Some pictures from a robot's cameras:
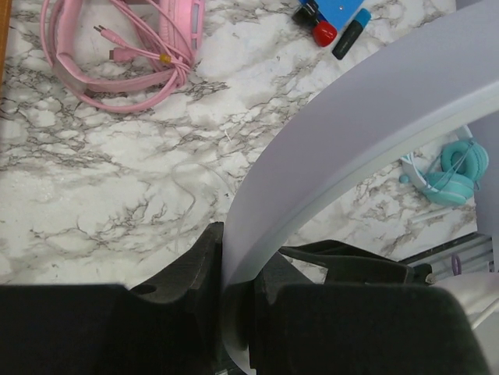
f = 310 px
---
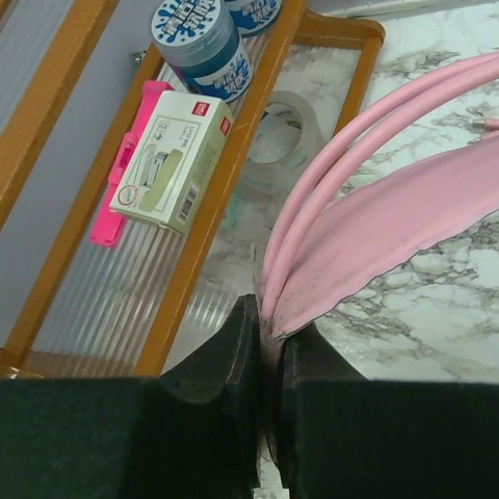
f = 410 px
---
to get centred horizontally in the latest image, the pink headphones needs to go left.
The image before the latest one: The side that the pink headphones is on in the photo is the left.
